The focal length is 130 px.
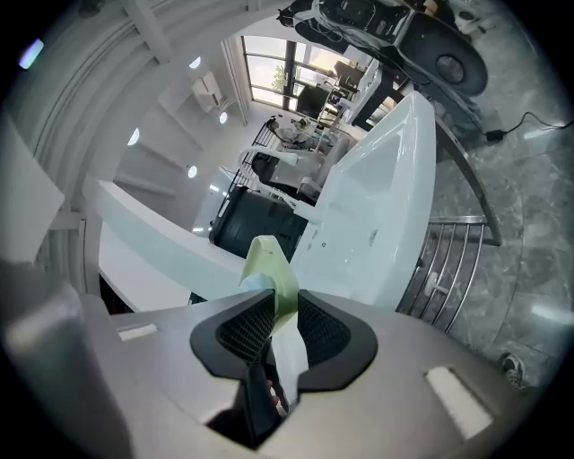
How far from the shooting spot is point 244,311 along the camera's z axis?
69mm

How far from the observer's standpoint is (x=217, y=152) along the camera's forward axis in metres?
5.108

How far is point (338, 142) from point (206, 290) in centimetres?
140.0

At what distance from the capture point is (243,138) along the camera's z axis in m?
5.295

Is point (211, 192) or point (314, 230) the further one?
point (211, 192)

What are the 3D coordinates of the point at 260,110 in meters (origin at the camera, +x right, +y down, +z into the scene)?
(-1.174, -5.062, 4.817)

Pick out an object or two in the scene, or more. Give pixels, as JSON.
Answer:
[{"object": "sink", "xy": [381, 215]}]

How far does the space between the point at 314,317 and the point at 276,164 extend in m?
1.474

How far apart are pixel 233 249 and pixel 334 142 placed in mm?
1273

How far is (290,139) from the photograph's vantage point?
1.290 meters

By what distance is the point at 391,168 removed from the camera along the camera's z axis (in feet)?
0.998

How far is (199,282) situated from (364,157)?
843 mm

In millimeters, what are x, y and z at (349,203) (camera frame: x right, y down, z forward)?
(230, -84, 477)

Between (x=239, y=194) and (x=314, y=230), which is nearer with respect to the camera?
(x=314, y=230)

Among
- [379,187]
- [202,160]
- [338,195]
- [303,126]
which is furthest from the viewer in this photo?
[202,160]

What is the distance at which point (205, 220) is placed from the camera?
5164 mm

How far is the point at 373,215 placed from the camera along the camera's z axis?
436mm

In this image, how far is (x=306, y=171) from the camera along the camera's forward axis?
4.164 feet
